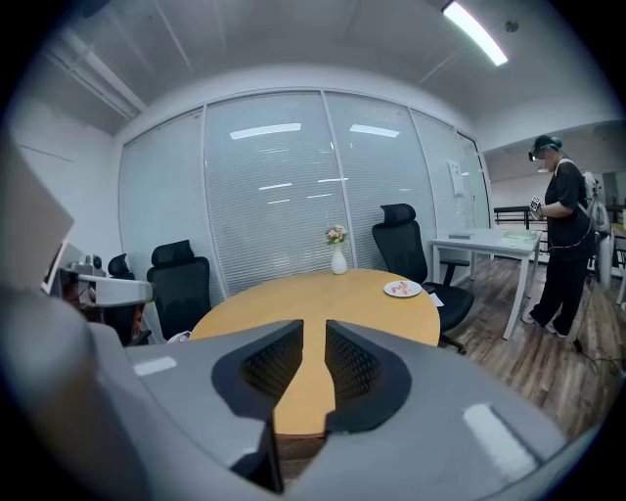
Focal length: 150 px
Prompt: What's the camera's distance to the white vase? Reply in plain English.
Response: It's about 0.940 metres away.

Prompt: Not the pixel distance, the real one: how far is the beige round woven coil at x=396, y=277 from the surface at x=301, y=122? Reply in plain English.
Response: I don't see the beige round woven coil anywhere in the frame.

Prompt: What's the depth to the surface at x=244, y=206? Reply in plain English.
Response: Depth: 1.050 metres.

